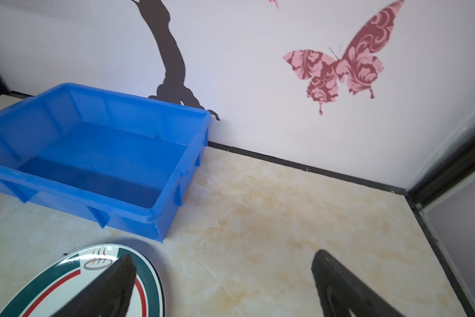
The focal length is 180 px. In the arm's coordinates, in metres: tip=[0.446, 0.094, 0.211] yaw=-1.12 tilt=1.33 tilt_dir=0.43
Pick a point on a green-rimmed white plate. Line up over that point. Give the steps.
Green-rimmed white plate: pixel (67, 284)
Spot straight below the gripper: below the picture
Gap right in the picture ≈ -0.187 m
Gap up in the picture ≈ 0.044 m
Picture right, in the arm's axes = (cos(yaw), sin(yaw)) = (cos(-1.12), sin(-1.12)) = (0.436, -0.900)
Picture up, in the arm's axes = (-sin(yaw), cos(yaw)) = (0.900, 0.436)
Move = gap right * picture right + gap up * picture up = -0.187 * (0.436, -0.900) + 0.044 * (0.900, 0.436) = (-0.042, 0.187) m
Target = tip + move = (0.446, 0.094) + (-0.042, 0.187) = (0.404, 0.281) m
Length of the move = sqrt((-0.042)^2 + 0.187^2) = 0.192 m
Lined up already (within 0.02 m)? 0.192 >= 0.02, so no
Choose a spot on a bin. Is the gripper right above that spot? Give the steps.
Bin: pixel (96, 159)
Spot straight below the gripper: below the picture
Gap right in the picture ≈ -0.258 m
Gap up in the picture ≈ 0.266 m
Picture right, in the arm's axes = (cos(yaw), sin(yaw)) = (cos(-1.12), sin(-1.12)) = (0.436, -0.900)
Picture up, in the arm's axes = (-sin(yaw), cos(yaw)) = (0.900, 0.436)
Move = gap right * picture right + gap up * picture up = -0.258 * (0.436, -0.900) + 0.266 * (0.900, 0.436) = (0.127, 0.348) m
Target = tip + move = (0.446, 0.094) + (0.127, 0.348) = (0.573, 0.442) m
Length of the move = sqrt(0.127^2 + 0.348^2) = 0.370 m
Lined up (within 0.02 m)? 0.370 >= 0.02, so no
